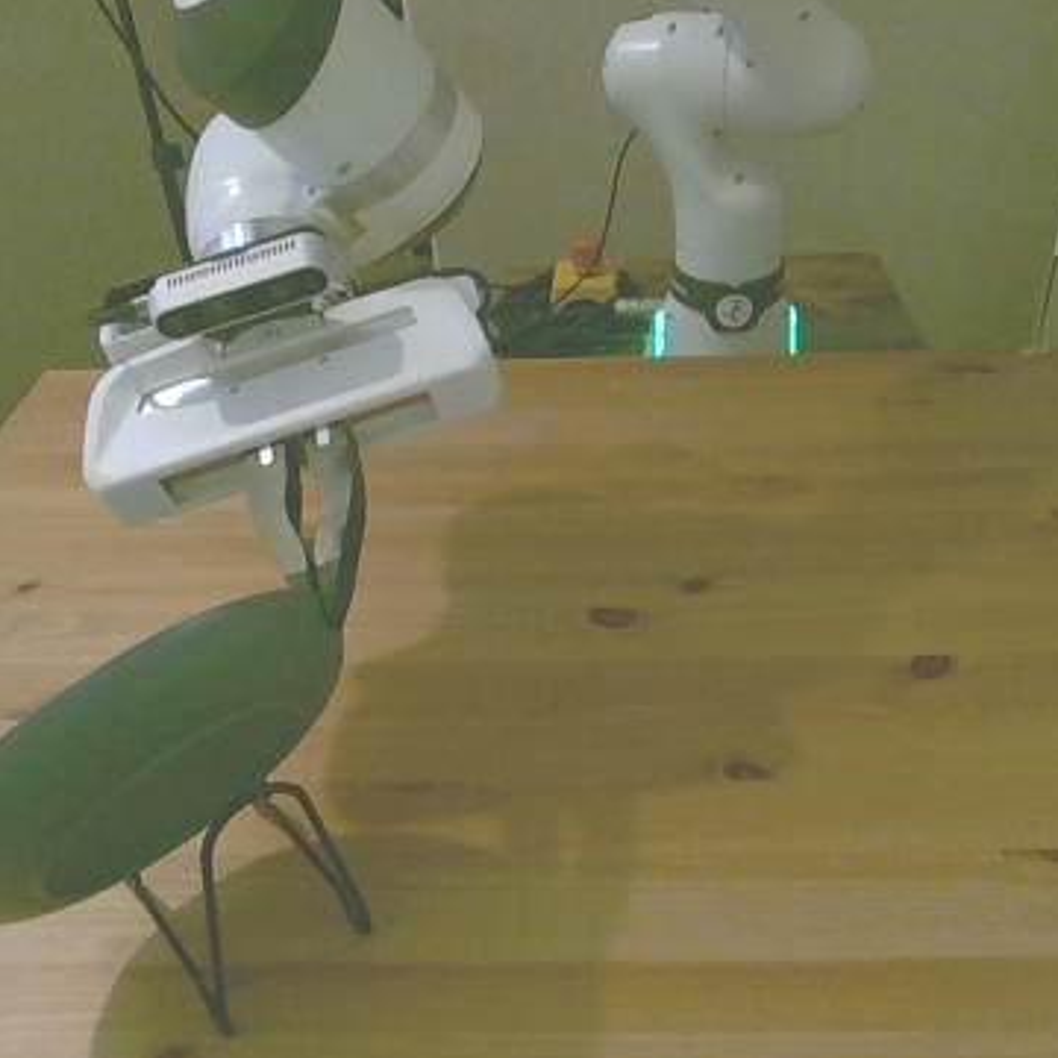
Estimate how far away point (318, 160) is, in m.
0.576
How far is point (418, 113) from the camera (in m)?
0.579
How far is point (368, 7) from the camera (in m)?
0.550
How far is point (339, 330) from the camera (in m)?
0.562
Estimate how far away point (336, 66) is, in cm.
54.0
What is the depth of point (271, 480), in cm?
51.4
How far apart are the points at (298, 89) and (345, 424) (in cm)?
16.1
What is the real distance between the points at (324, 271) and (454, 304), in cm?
7.0
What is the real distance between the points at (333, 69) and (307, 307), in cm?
11.4
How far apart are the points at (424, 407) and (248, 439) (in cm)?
8.4
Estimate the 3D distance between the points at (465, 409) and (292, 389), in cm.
8.2
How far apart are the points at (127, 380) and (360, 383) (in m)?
0.120
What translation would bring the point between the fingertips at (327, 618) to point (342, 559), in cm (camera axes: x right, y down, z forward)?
0.5, -2.4, 0.6
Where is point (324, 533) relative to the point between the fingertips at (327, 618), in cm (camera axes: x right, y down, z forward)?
-0.4, -3.5, 1.4
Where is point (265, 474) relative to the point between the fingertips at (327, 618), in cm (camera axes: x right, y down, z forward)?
-3.6, -5.9, 4.0
